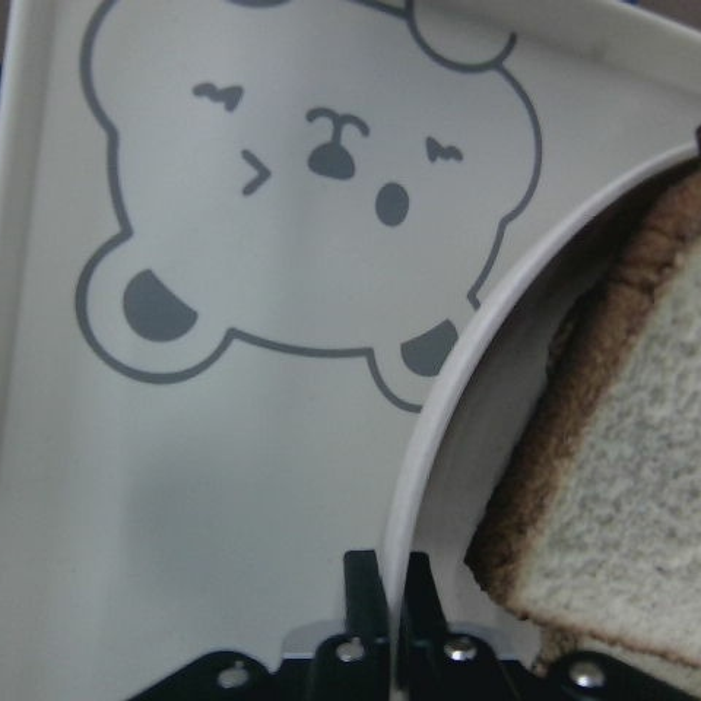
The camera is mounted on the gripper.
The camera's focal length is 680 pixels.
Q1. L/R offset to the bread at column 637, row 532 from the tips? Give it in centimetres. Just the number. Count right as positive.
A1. +5.3

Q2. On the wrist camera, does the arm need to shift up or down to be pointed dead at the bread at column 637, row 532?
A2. up

